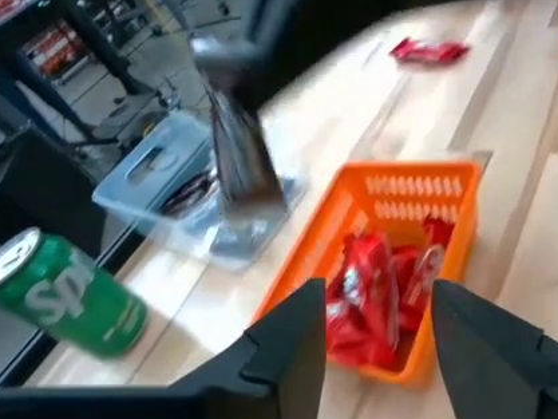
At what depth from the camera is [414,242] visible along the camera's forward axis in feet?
1.07

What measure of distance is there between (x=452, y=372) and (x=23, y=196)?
2558 millimetres

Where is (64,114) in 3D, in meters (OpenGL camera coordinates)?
(-1.601, 0.717, -3.561)

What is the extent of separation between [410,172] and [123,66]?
395.0cm

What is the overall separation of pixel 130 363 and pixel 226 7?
4.79 meters

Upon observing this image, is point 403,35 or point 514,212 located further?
point 403,35

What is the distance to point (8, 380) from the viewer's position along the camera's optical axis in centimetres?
45.6

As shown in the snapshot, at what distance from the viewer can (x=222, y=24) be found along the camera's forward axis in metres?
4.28

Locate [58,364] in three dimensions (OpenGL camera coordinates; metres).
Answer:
(-0.214, -0.153, -0.453)

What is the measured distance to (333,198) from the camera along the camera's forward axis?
33.0 centimetres

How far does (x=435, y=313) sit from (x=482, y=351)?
2.6 cm

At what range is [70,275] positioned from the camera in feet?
1.20

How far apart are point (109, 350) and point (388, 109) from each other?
359 mm

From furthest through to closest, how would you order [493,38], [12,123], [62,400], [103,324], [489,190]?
[12,123], [493,38], [103,324], [489,190], [62,400]

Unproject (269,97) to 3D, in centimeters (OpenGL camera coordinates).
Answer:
(-0.3, 4.0, -15.6)

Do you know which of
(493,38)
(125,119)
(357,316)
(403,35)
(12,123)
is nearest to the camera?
(357,316)

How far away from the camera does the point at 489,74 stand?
0.42 metres

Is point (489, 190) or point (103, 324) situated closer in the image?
point (489, 190)

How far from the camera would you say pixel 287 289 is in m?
0.29

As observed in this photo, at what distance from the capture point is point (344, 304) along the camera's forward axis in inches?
10.26

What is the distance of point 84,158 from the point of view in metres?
3.63

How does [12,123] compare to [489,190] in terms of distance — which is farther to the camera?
[12,123]

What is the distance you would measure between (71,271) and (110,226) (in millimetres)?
2521
